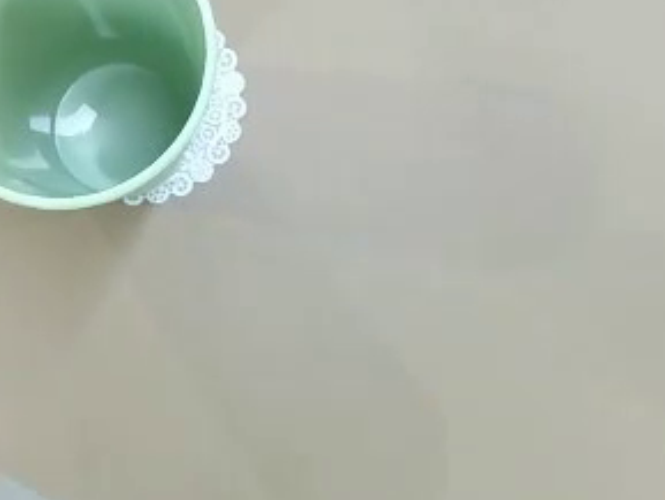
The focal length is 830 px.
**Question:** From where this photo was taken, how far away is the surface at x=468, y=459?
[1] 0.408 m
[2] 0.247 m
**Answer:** 1

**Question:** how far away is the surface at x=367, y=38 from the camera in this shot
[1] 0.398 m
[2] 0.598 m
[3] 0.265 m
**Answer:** 1

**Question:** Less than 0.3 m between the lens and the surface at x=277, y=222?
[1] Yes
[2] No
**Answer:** 2

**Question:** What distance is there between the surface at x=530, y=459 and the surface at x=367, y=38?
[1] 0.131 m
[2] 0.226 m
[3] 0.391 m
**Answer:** 2

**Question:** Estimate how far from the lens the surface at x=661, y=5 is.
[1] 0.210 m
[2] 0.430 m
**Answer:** 2

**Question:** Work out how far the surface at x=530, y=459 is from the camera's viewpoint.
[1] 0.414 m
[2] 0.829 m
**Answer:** 1

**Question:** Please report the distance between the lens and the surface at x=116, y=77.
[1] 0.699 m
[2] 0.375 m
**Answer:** 2

